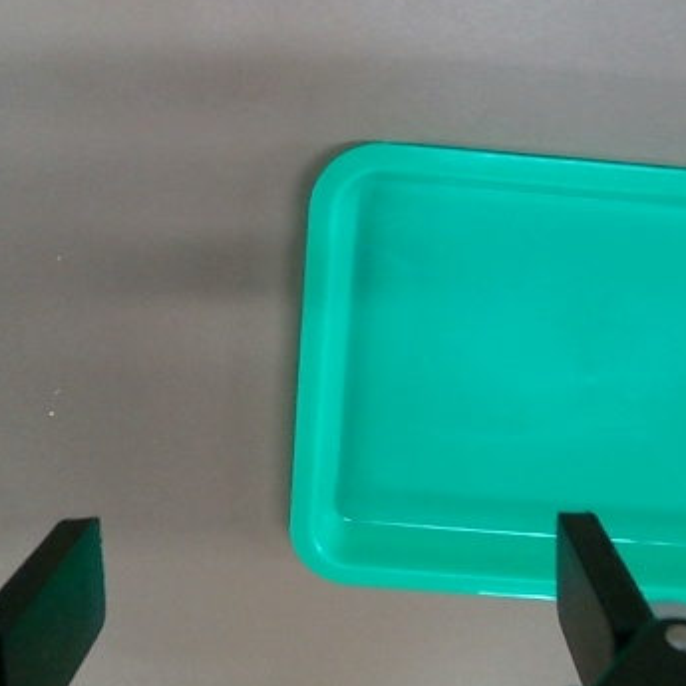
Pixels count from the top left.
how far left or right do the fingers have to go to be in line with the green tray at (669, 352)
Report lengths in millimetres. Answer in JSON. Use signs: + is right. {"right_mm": 179}
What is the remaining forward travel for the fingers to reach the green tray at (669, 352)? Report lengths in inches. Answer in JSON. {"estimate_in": 10.7}
